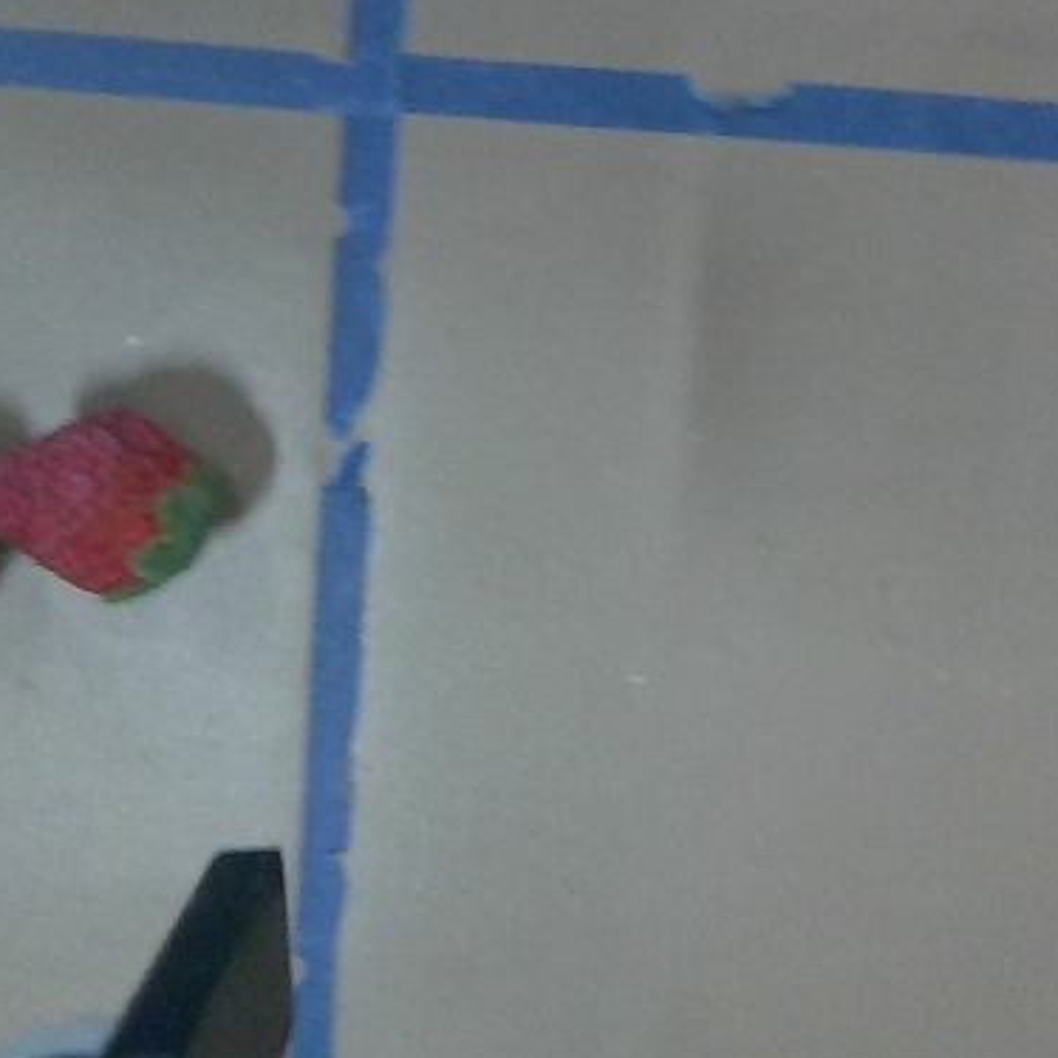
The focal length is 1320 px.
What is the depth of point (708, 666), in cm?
24.1
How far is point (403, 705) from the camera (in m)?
0.25
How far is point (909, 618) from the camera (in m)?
0.24
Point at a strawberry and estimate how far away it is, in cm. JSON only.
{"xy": [106, 502], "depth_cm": 21.4}
